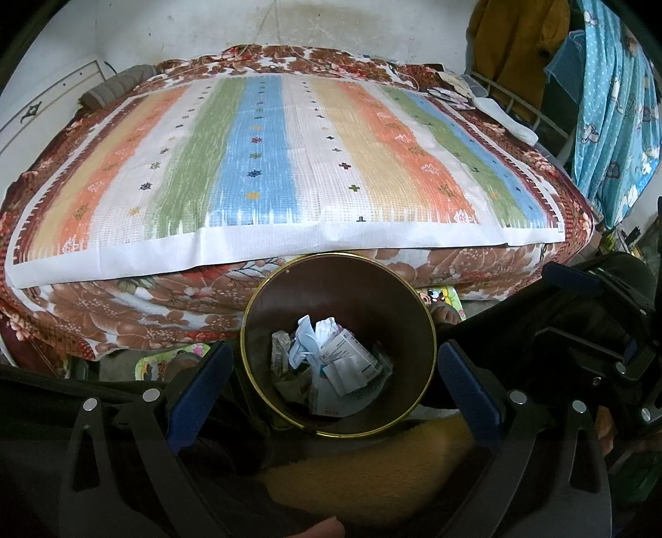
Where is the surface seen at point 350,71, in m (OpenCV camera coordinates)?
(0.070, -0.911, 0.877)

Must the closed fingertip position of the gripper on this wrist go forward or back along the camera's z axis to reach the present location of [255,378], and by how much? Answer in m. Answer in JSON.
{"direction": "forward", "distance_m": 0.123}

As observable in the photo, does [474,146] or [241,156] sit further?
[474,146]

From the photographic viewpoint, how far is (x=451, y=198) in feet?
1.33

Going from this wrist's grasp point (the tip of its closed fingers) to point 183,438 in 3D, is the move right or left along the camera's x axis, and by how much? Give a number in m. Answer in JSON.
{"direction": "left", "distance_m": 0.045}

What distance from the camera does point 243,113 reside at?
0.48m

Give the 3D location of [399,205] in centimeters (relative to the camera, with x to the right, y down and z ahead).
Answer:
(9.6, -10.1, 35.8)

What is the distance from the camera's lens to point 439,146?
535 millimetres

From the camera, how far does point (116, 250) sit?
0.25m

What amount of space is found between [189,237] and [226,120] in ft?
1.15

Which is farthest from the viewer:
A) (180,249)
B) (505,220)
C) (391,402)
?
(505,220)

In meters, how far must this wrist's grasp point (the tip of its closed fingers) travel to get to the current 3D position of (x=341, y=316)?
0.34

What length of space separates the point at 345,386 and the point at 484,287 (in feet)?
1.91

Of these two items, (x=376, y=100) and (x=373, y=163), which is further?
(x=376, y=100)

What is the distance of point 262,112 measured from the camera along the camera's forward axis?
1.619ft

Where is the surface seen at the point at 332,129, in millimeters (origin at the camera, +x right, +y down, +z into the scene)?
(-6, -304, 475)

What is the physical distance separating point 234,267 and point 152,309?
0.20 metres

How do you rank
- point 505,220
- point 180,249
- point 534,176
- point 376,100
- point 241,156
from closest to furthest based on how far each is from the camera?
point 180,249 < point 241,156 < point 505,220 < point 534,176 < point 376,100

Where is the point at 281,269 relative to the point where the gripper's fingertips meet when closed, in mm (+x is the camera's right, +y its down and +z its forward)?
(-70, -41, 197)

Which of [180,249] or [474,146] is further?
[474,146]

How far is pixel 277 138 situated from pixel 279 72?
67.9 cm

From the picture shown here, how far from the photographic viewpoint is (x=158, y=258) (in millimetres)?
273

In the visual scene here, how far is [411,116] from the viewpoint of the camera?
0.64 m

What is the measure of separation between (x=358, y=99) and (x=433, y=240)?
556 mm

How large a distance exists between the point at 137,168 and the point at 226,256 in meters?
0.28

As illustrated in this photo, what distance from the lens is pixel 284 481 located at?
20.8 cm

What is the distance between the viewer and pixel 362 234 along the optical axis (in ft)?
1.14
